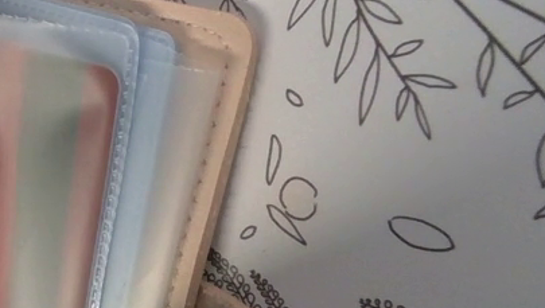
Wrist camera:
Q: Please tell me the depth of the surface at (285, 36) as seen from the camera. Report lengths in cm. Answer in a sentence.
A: The picture puts the surface at (285, 36) at a depth of 8.1cm.
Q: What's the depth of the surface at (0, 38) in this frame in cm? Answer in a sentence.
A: The surface at (0, 38) appears at a camera distance of 9.0cm.
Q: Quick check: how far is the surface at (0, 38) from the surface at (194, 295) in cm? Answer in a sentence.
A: The Euclidean distance from the surface at (0, 38) to the surface at (194, 295) measures 5.3cm.
